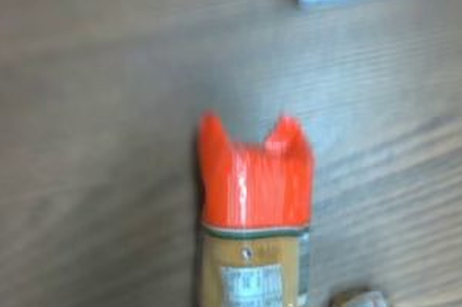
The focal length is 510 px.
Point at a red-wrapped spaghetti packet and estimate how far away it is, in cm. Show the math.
Position in the image: (256, 175)
Opposite edges: (200, 296), (305, 299)
Size in pixels = sqrt((305 - 200)^2 + (299 - 296)^2) = 105 px
Physical size ≈ 6.4 cm
Distance = focal length * physical size / size in pixels = 510 * 6.4 / 105 = 31.1 cm
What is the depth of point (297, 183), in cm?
30.2
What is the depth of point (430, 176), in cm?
34.7
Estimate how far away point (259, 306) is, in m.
0.295
